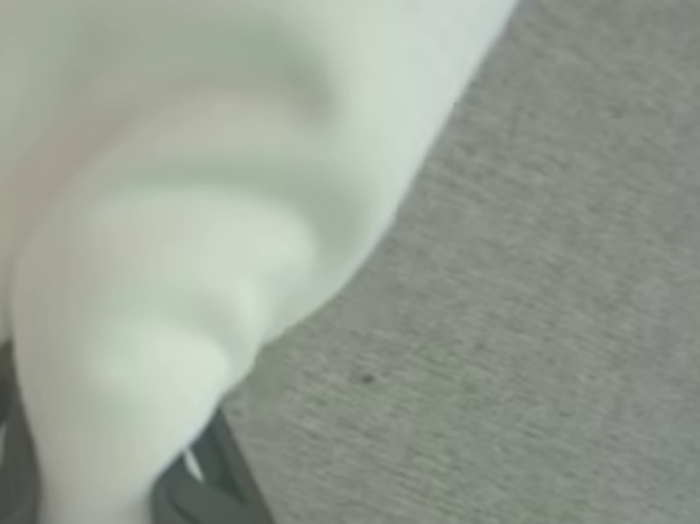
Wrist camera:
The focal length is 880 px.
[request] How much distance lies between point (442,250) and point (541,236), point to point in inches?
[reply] approx 0.7 inches
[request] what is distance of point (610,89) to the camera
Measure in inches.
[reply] 6.3 inches, roughly.
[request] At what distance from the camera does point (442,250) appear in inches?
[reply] Estimated at 5.7 inches.
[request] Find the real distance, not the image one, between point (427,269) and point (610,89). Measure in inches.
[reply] roughly 1.7 inches
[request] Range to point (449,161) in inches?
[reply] The depth is 5.7 inches.
